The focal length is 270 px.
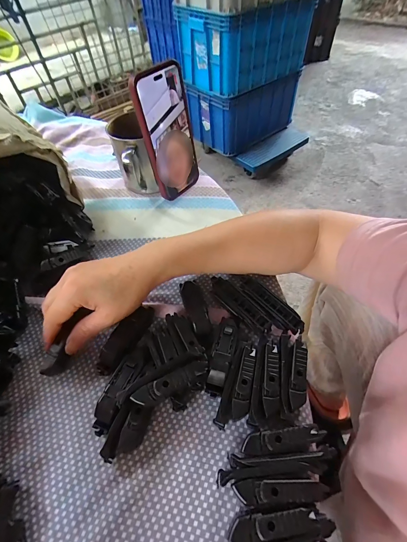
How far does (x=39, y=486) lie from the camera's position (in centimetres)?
21.7

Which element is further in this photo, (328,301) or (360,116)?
(360,116)

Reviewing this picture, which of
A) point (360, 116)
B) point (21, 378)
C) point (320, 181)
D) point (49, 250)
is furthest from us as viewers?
point (360, 116)

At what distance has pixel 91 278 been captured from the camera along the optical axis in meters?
0.244

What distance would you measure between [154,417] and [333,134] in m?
2.450

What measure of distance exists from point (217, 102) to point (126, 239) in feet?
4.750

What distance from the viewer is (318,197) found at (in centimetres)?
168.6

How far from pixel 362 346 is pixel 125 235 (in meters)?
0.378

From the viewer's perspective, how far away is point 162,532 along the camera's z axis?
0.198 m

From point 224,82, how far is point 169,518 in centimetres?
166.1

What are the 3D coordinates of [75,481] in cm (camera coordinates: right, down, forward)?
(-10.2, 16.8, 21.7)

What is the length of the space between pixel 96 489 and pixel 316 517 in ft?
0.535

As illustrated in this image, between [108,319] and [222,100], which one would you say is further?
[222,100]

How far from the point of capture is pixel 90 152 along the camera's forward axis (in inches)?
20.27

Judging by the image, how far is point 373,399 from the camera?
30.8cm

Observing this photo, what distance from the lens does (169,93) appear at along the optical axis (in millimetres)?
339

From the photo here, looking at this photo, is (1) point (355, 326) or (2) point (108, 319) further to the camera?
(1) point (355, 326)

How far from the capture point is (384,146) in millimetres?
2024

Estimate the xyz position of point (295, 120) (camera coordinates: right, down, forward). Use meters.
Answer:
(0.679, -1.107, 2.001)

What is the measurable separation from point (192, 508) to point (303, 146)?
2.093 m

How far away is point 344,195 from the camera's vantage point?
1.657 metres

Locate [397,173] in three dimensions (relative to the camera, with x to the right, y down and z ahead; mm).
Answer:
(1280, -645, 1796)

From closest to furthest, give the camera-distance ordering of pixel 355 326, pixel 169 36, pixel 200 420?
pixel 200 420, pixel 355 326, pixel 169 36
